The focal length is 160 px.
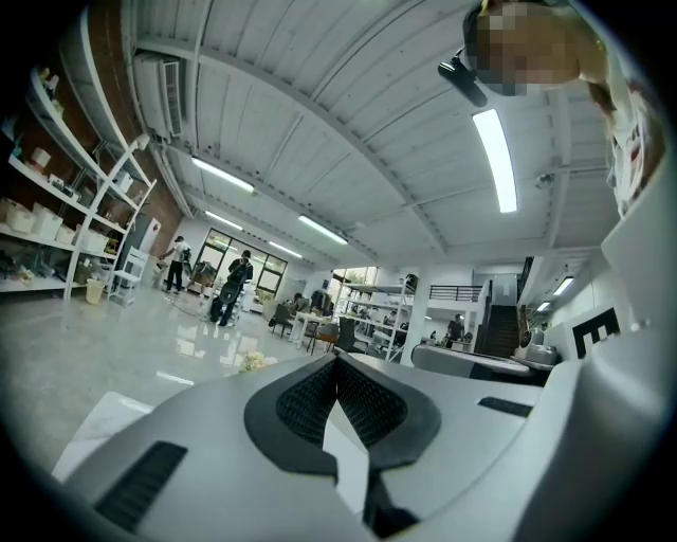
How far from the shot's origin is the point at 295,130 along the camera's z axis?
5.302ft

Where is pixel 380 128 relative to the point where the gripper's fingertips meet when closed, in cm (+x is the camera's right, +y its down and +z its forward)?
(46.2, -161.7, 124.9)

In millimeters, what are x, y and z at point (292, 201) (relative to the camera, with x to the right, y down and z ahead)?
(-922, -1475, 3104)

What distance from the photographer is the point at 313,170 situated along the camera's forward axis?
2.241m

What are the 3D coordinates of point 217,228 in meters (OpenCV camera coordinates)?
(-4.139, -1.543, 4.698)

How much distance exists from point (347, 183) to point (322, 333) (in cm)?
277.4

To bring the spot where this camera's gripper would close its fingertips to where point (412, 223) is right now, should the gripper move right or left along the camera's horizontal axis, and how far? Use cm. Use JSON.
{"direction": "right", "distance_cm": 138.9}

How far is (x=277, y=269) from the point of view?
518.3 centimetres

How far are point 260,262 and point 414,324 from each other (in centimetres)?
474.3

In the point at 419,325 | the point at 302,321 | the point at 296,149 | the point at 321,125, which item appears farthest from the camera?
the point at 302,321

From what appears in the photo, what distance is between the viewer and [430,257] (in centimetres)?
325.0

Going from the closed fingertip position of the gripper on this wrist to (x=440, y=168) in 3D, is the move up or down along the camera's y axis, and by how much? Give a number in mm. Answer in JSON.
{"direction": "up", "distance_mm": 1326}

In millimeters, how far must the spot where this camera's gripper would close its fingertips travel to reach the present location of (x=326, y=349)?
4037

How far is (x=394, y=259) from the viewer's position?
4.042 meters

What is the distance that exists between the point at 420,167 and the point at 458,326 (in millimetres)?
4761

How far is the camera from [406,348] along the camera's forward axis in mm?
2899

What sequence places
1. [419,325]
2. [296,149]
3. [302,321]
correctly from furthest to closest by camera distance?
[302,321] → [419,325] → [296,149]

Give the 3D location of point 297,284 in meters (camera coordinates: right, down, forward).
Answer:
(-1.306, 0.390, 5.246)

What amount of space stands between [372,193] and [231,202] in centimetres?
379.6

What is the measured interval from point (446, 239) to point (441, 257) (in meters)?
0.421

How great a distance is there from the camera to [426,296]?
10.032 ft

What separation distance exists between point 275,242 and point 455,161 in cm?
492.5

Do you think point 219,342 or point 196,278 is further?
point 196,278

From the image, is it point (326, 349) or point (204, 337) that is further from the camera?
point (326, 349)

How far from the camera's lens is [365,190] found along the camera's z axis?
2.353m

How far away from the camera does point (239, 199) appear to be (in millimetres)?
3521
